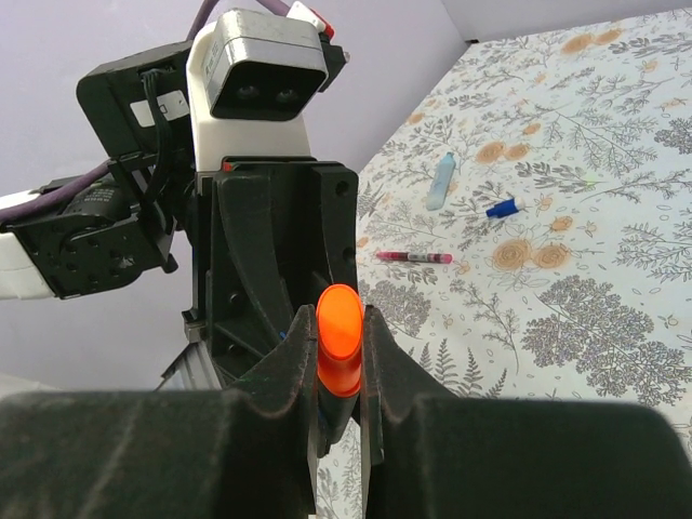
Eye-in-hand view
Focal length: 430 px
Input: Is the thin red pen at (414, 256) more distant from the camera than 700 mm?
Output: no
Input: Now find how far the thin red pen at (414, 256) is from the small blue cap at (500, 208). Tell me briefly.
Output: 112 mm
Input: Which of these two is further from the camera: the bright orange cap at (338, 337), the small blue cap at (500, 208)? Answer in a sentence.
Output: The small blue cap is the more distant one.
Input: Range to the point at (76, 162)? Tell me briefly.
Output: Maybe 582 mm.
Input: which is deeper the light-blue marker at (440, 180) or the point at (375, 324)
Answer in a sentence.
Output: The light-blue marker at (440, 180) is more distant.
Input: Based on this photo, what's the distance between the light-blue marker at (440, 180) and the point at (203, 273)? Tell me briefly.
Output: Estimated: 422 mm.
